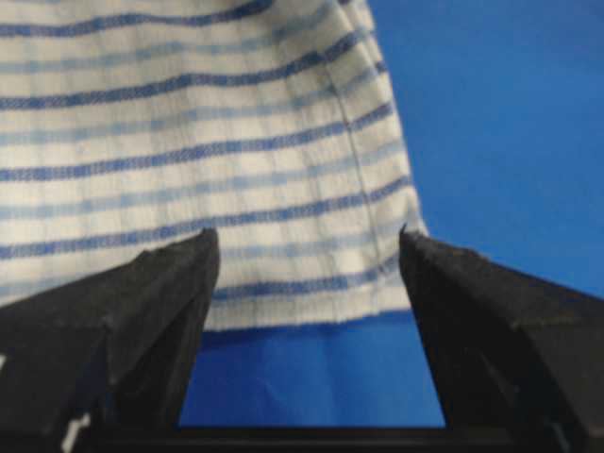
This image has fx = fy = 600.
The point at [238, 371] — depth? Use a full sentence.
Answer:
From the viewpoint of this photo, the point at [238, 371] is 20.4 centimeters away.
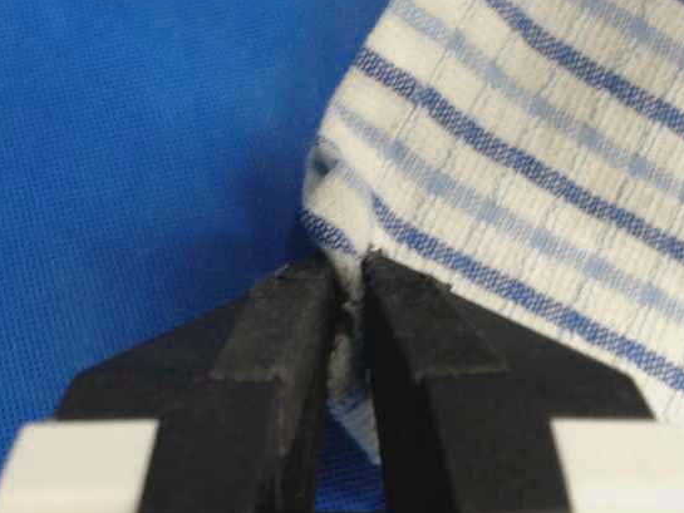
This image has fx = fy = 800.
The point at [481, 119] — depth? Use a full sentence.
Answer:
From the viewpoint of this photo, the point at [481, 119] is 18.0 centimeters away.
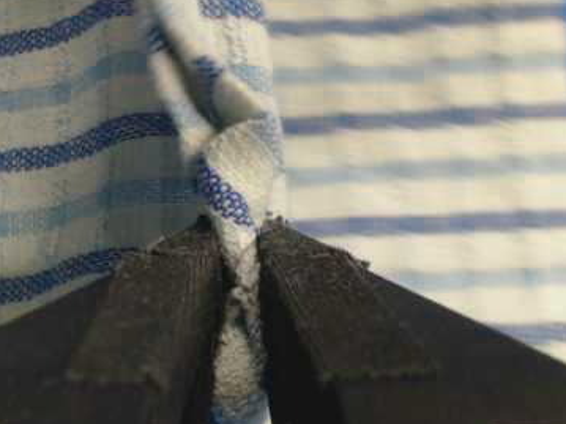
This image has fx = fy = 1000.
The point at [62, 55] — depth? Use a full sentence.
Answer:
From the viewpoint of this photo, the point at [62, 55] is 23.3 centimeters away.
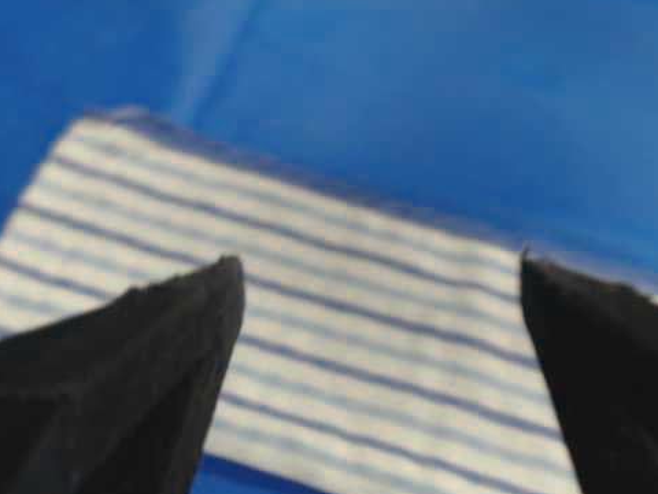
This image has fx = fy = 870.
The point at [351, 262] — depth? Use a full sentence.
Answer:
From the viewpoint of this photo, the point at [351, 262] is 37.2 centimeters away.
